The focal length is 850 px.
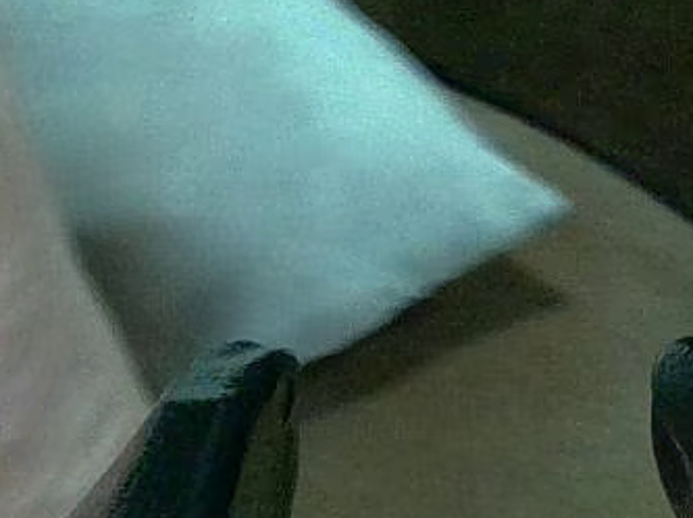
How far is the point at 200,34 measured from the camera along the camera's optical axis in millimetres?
394

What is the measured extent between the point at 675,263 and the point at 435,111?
0.249 metres

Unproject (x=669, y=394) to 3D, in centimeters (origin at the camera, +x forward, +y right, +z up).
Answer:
(9.6, 3.8, -1.6)

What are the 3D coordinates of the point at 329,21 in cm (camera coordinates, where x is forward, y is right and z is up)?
(42.8, -0.8, 11.7)

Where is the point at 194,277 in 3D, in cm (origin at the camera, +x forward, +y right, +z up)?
(37.5, -6.6, -0.9)

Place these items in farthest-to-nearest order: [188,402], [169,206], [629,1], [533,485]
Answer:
[629,1] → [533,485] → [169,206] → [188,402]

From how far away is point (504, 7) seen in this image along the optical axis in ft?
2.023

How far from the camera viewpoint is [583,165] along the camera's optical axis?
0.629 m

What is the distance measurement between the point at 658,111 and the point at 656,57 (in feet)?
0.125

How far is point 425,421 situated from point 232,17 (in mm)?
231

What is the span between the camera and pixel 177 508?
0.215 feet

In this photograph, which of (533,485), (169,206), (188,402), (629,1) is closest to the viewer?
(188,402)

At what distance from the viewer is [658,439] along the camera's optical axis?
0.101m

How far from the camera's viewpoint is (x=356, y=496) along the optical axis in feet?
1.433

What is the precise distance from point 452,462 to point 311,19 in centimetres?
24.0

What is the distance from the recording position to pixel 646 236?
58.9cm

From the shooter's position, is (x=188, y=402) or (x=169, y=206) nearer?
(x=188, y=402)

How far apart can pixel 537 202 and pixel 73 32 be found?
237 millimetres

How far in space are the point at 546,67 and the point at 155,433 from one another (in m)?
0.594

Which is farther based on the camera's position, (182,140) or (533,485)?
(533,485)

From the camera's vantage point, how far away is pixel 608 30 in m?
0.586

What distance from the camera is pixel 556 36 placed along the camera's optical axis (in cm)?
60.7

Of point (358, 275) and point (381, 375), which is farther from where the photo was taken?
point (381, 375)
